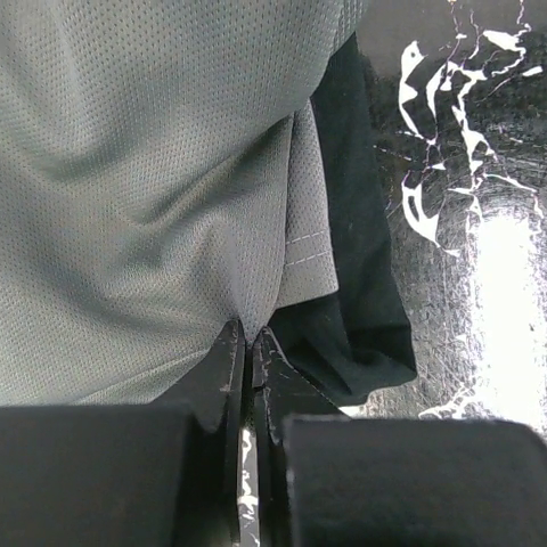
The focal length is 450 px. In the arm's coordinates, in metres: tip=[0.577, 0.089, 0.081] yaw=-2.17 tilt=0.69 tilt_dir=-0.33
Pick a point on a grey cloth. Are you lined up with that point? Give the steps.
Grey cloth: pixel (107, 171)
Where the gripper would land if it went straight down: (251, 335)
Error right in the image ≈ -0.046 m
Error up in the image ≈ 0.053 m
Image right, in the arm's axes = (cos(yaw), sin(yaw)) = (cos(-2.17), sin(-2.17)) = (-0.564, -0.826)
Image up, in the arm's axes = (-sin(yaw), cos(yaw)) = (0.826, -0.564)
Move = error right × image right + error up × image up = -0.046 × (-0.564, -0.826) + 0.053 × (0.826, -0.564) = (0.070, 0.008) m
Target = tip + move = (0.577, 0.089) + (0.070, 0.008) = (0.647, 0.097) m
Distance to move = √(0.070² + 0.008²) = 0.070 m
Lined up (within 0.02 m)? 0.070 ≥ 0.02, so no
